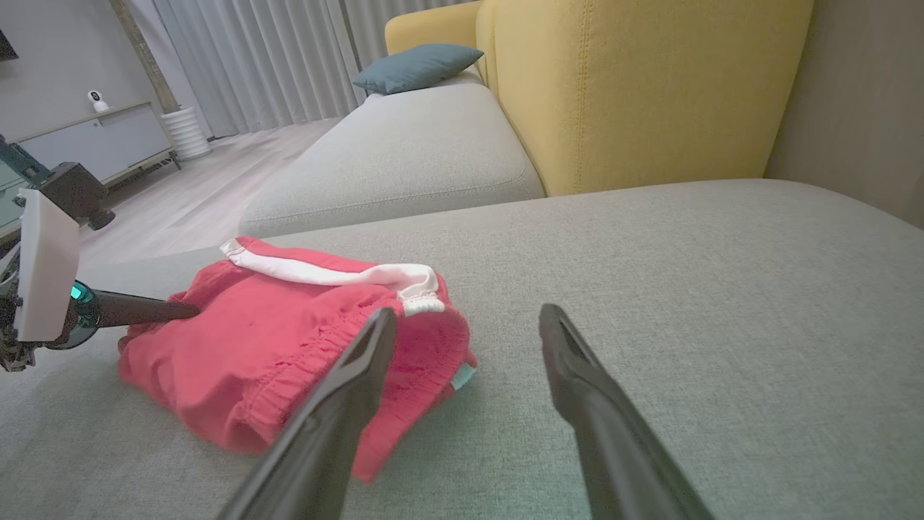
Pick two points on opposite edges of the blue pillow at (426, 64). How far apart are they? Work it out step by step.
Real size: about 56.2 cm
Edges: (360, 87), (474, 48)
Size in pixels = sqrt((474 - 360)^2 + (87 - 48)^2) = 120 px
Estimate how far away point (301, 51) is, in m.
3.205
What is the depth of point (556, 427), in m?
0.181
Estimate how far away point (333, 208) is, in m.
0.606
